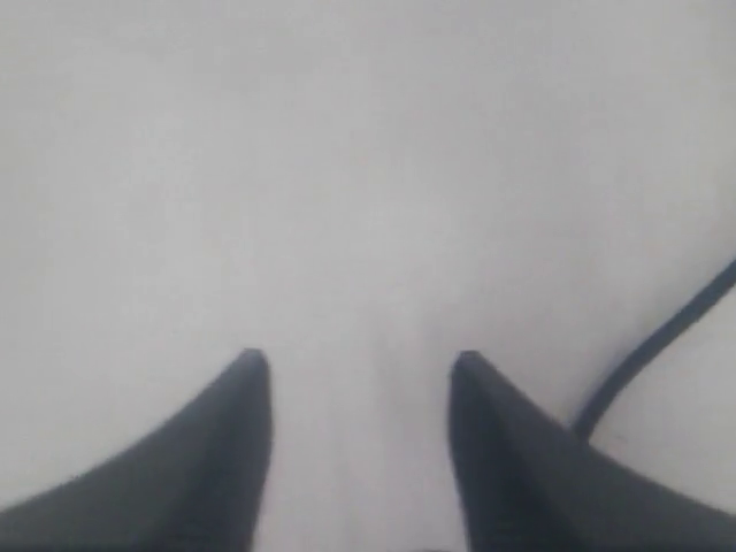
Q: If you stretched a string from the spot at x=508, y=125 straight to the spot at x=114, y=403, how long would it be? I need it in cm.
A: 22.0
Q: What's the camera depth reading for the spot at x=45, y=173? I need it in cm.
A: 29.6
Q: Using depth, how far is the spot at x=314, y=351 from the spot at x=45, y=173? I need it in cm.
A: 17.2
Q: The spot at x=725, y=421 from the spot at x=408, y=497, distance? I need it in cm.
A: 12.3
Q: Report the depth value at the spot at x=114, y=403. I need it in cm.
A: 26.8
